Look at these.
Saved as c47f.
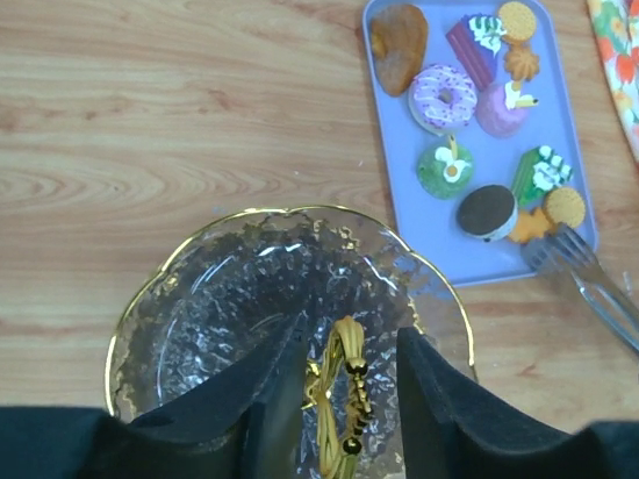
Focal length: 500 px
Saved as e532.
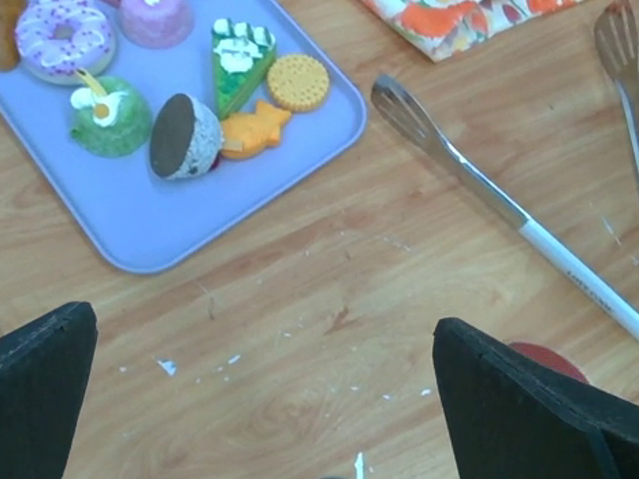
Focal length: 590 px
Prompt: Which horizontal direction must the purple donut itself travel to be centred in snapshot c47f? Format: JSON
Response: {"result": "left"}

